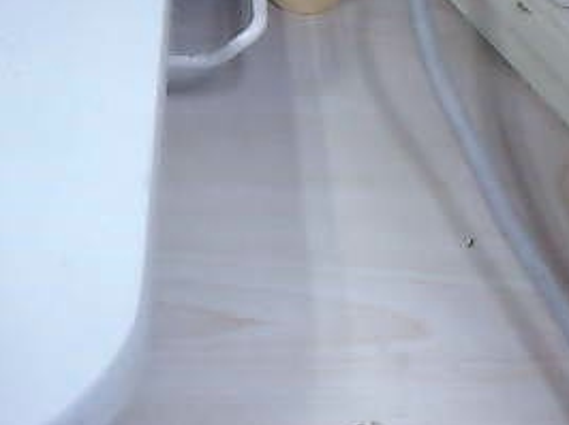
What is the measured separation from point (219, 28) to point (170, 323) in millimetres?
159

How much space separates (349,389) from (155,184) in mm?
80

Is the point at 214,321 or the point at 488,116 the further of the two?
the point at 488,116

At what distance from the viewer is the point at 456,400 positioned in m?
0.27

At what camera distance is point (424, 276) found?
0.30 metres

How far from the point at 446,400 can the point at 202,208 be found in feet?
0.33

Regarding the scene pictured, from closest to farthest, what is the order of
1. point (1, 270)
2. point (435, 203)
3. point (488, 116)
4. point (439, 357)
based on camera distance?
point (1, 270), point (439, 357), point (435, 203), point (488, 116)

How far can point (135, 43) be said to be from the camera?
285mm

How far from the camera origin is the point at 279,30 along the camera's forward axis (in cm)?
40.2

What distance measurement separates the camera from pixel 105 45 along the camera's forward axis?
28.3 cm

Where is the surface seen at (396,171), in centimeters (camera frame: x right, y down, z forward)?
(3.9, -1.4, 34.0)

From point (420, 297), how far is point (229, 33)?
0.508 feet

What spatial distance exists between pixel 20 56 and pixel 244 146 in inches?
3.68

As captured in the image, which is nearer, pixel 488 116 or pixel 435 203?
pixel 435 203

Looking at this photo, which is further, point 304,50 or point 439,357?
point 304,50

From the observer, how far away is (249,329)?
0.28 m

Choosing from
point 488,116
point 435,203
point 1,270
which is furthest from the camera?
point 488,116

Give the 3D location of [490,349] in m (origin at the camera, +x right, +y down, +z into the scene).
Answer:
(0.060, 0.040, 0.284)

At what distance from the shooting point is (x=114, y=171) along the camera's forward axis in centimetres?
24.2

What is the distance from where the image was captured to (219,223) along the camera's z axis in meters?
0.31

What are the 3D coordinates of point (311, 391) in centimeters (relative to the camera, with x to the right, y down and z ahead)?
(0.7, 4.9, 26.8)

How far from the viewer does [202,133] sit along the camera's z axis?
13.69 inches

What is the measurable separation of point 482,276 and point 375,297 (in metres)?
0.04
